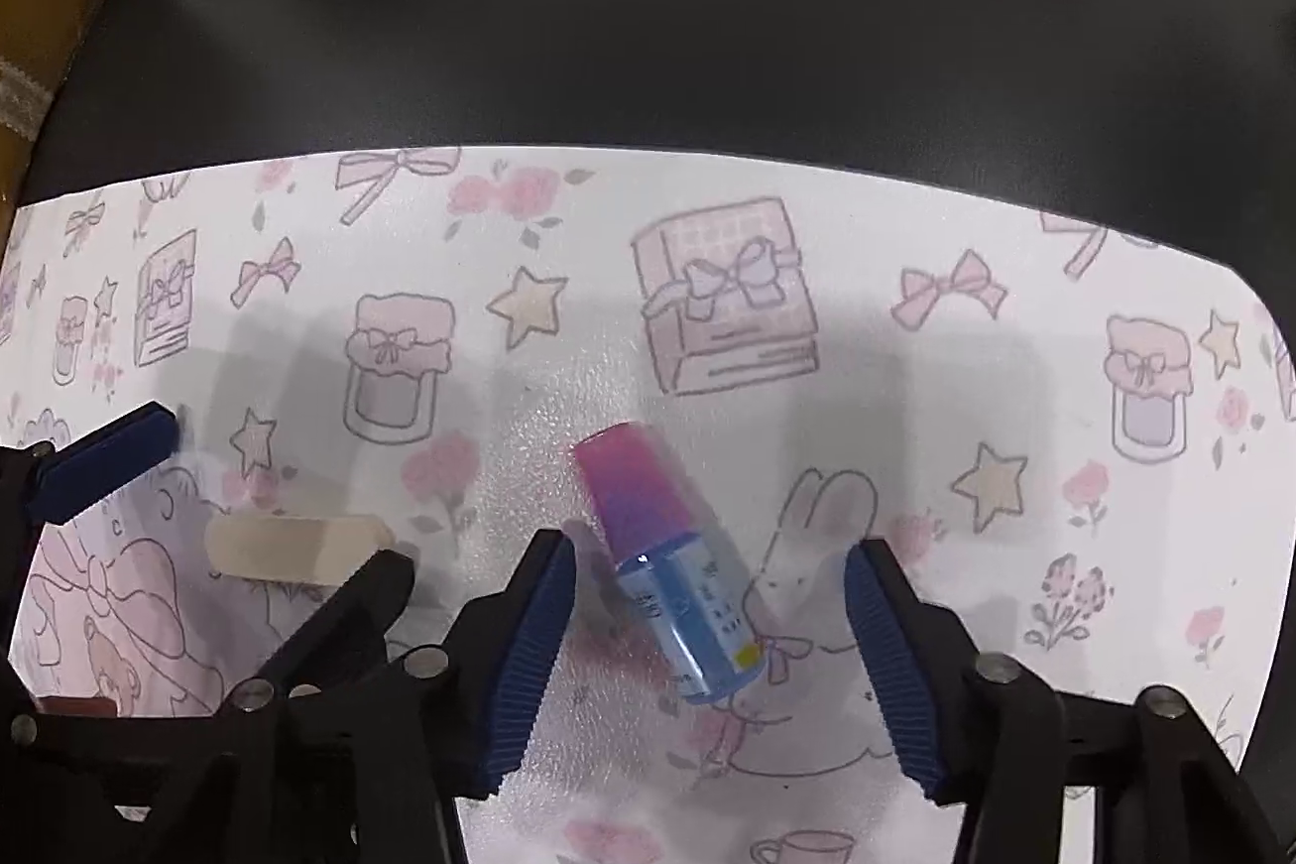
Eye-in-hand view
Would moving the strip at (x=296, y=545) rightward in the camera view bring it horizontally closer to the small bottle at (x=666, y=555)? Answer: yes
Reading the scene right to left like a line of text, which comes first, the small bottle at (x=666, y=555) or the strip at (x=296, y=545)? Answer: the small bottle
